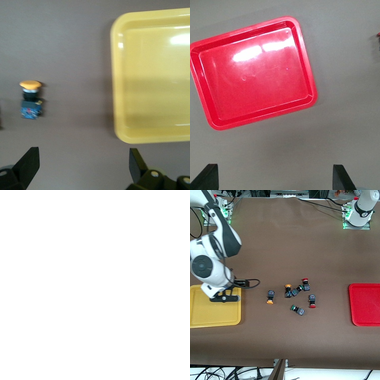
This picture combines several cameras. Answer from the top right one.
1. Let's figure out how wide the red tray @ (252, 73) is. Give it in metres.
0.330
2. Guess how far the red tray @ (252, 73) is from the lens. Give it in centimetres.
57.7
